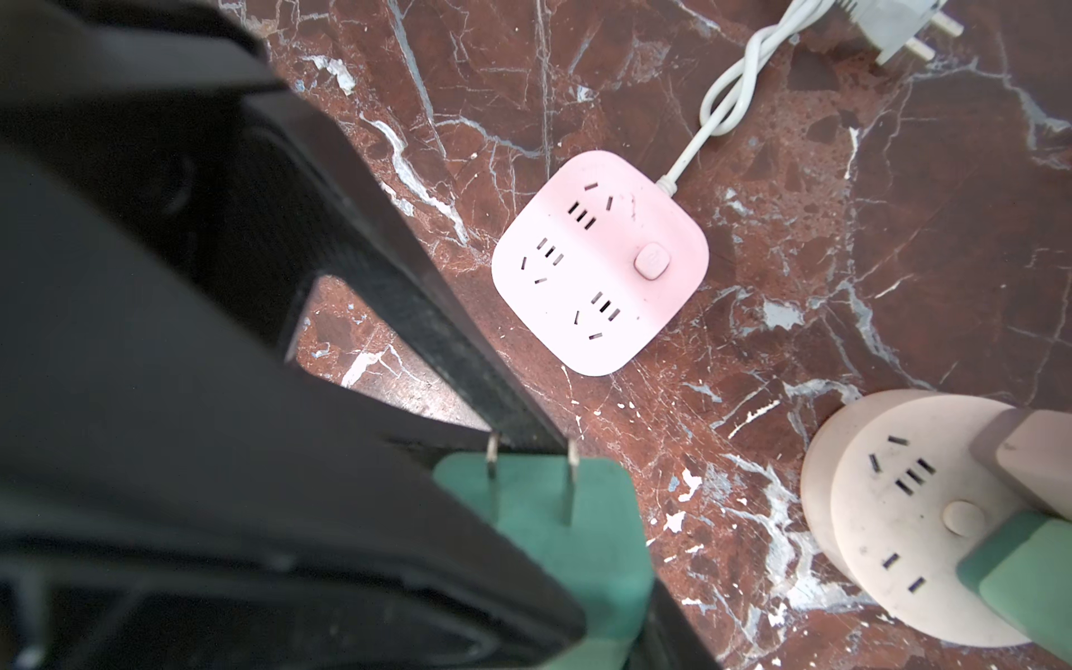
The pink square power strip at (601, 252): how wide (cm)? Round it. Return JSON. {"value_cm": 10}
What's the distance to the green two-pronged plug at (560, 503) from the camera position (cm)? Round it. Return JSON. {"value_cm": 7}
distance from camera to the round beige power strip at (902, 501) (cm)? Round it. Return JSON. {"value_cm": 17}
